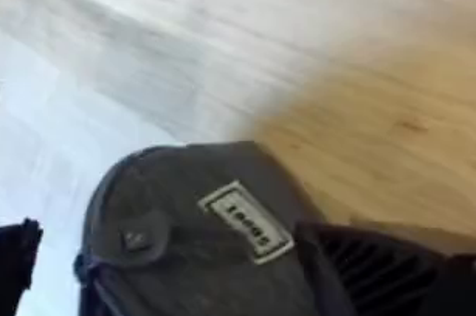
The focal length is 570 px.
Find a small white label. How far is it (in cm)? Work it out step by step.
Position in the image: (233, 203)
Edges: (217, 190), (280, 255)
Span in pixels = √((280 - 217)² + (255 - 190)²) = 91 px
Actual span ≈ 3.7 cm
Depth = focal length × actual span / span in pixels = 570 × 3.7 / 91 = 23.2 cm
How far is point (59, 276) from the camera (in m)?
0.349
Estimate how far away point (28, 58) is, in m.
0.386
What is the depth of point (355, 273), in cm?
15.0
